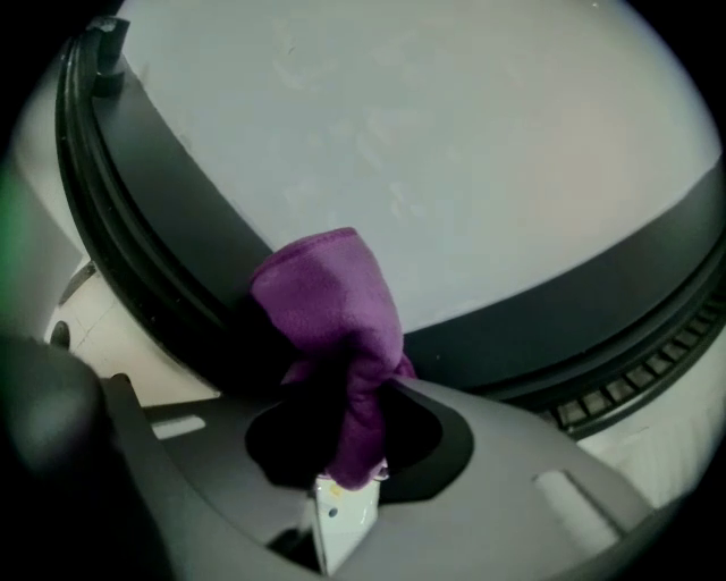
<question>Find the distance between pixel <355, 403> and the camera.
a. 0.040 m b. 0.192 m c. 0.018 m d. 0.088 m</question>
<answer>d</answer>
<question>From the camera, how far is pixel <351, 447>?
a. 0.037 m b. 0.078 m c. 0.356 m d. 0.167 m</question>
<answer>b</answer>
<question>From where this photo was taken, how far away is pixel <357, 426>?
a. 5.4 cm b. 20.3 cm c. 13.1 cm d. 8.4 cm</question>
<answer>d</answer>
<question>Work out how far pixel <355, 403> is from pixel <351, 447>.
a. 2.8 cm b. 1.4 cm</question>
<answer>a</answer>
